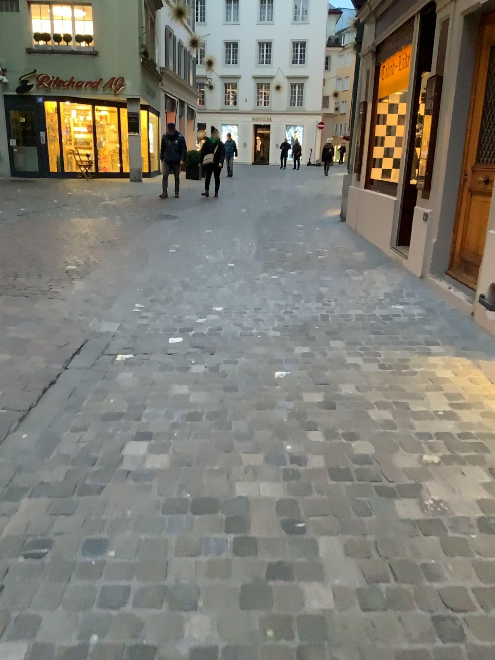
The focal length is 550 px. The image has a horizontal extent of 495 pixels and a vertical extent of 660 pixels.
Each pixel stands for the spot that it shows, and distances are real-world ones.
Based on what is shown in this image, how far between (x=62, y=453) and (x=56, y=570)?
2.33 ft

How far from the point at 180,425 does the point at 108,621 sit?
3.72 ft

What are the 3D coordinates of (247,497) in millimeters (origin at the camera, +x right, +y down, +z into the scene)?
(4, 657, 2059)

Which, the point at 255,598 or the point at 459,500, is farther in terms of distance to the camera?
the point at 459,500

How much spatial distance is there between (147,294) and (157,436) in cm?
238

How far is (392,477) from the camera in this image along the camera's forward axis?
217 centimetres

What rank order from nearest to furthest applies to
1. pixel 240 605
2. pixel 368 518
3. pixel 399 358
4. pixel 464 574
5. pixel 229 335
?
pixel 240 605
pixel 464 574
pixel 368 518
pixel 399 358
pixel 229 335

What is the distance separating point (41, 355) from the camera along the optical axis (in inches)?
134

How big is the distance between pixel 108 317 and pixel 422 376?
232cm

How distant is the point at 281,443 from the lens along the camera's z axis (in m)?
2.43

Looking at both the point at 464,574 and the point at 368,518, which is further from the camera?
the point at 368,518

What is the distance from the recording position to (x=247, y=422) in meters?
2.62

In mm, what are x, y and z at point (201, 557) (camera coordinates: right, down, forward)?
(-146, 752, 1761)

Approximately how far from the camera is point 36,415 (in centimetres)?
269

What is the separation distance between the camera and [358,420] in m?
2.62

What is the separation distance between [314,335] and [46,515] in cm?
224

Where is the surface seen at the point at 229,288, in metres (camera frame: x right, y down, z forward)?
(-0.15, -0.30, 4.88)

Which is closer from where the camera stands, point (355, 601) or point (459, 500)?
point (355, 601)

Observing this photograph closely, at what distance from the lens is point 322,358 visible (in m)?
3.38

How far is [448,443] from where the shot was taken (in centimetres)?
240

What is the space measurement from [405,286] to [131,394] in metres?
2.92

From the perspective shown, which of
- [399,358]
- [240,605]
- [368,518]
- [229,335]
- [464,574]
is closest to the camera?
[240,605]

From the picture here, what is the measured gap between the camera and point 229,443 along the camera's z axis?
96.0 inches
